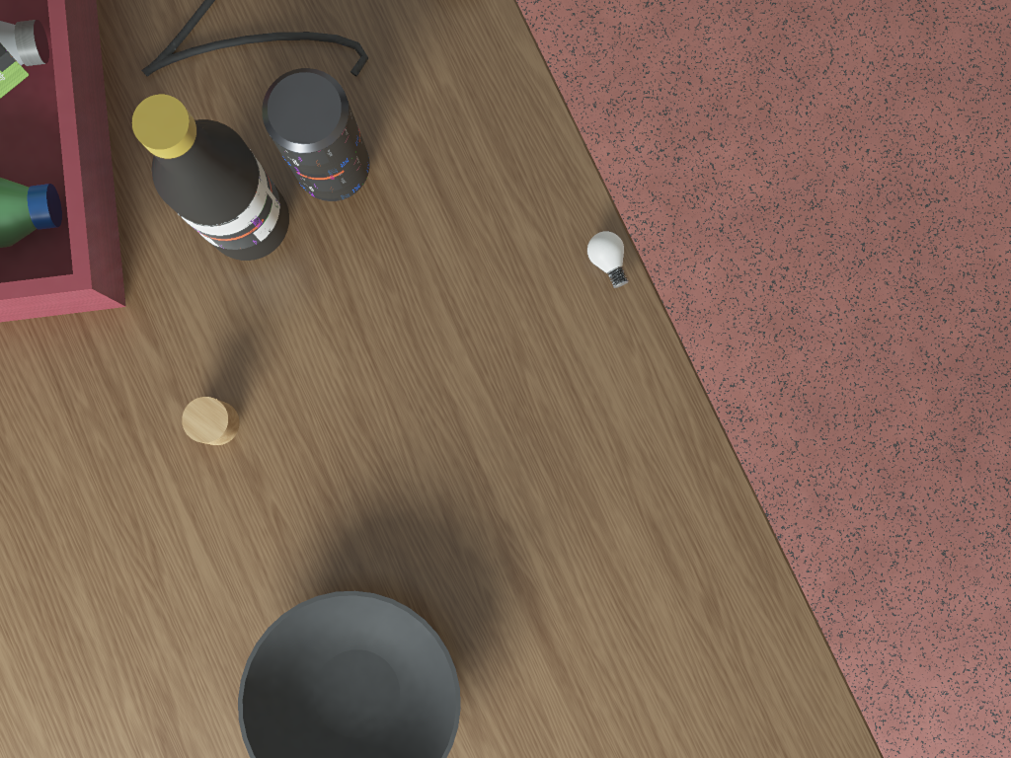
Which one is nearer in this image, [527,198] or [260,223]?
[260,223]

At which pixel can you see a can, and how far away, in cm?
(316, 133), 77.0 cm

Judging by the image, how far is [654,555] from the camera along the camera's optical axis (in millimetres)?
879

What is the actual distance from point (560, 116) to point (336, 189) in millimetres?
170

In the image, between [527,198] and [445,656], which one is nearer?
[445,656]

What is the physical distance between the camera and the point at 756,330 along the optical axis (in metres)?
1.55

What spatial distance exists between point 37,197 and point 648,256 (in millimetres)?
855

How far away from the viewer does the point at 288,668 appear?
0.86 metres

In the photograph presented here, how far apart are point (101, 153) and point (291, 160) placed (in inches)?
6.52

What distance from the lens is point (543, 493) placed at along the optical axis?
2.897 feet

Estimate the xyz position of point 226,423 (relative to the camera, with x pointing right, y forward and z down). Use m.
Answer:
(-0.186, 0.850, 0.030)

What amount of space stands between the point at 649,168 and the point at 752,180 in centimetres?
12.9

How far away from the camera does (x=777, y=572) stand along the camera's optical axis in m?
0.88

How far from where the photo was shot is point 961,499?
153.1 centimetres

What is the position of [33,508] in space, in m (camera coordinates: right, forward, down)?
(-0.327, 0.881, 0.090)

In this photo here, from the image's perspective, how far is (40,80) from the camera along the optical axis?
2.975ft

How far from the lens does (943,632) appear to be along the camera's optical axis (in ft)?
4.97
